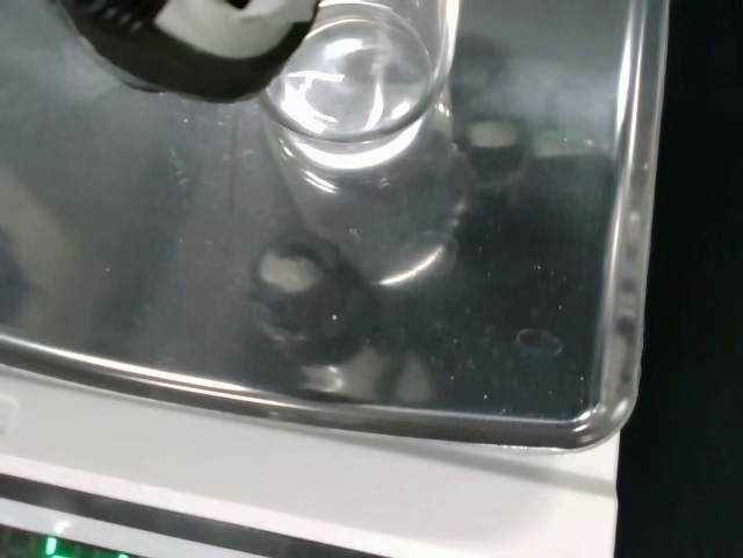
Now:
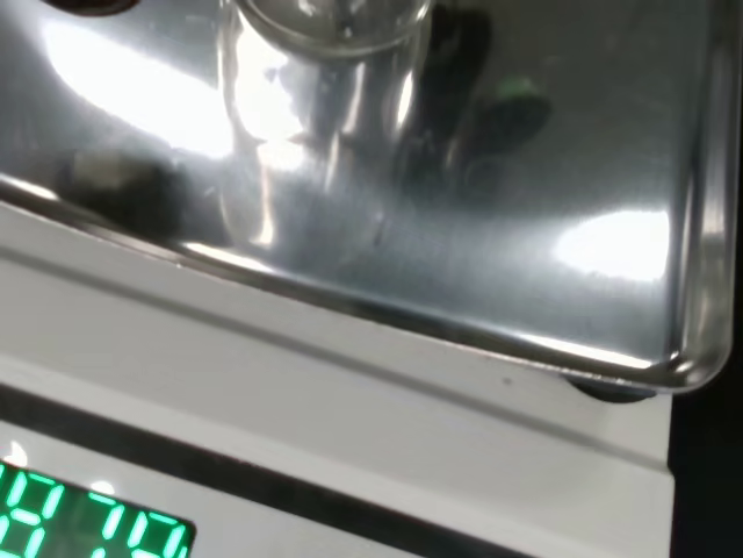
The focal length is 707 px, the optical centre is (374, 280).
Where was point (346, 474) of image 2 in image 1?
[328, 529]
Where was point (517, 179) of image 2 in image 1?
[447, 249]
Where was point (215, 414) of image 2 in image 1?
[219, 492]
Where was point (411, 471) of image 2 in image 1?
[381, 520]
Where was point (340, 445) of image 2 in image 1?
[321, 505]
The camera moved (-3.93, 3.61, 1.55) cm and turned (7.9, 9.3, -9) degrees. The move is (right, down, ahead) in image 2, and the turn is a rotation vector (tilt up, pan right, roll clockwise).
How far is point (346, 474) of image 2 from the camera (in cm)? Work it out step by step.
Same point in image 1: (328, 529)
Lens distortion: small
Corrected for the turn = (328, 529) rotated by (-7.9, -9.3, 9) degrees = (154, 633)
Disparity in x = 154 - 346 = -192 px
Pixels from centre = 154 - 374 = -220 px
Depth = (focal length × move right - pixels from centre × move ahead) / disparity = (707 × (-3.93) - (-220) × 1.55) / (-192) = (-2778.51 - (-341)) / (-192) = -2437.51 / (-192) = 12.7 cm
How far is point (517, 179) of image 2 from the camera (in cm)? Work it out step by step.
Same point in image 1: (447, 249)
Lens distortion: small
Corrected for the turn = (447, 249) rotated by (-7.9, -9.3, 9) degrees = (329, 349)
Disparity in x = 329 - 517 = -188 px
Pixels from centre = 329 - 374 = -45 px
Depth = (focal length × move right - pixels from centre × move ahead) / disparity = (707 × (-3.93) - (-45) × 1.55) / (-188) = (-2778.51 - (-69.75)) / (-188) = -2708.76 / (-188) = 14.4 cm
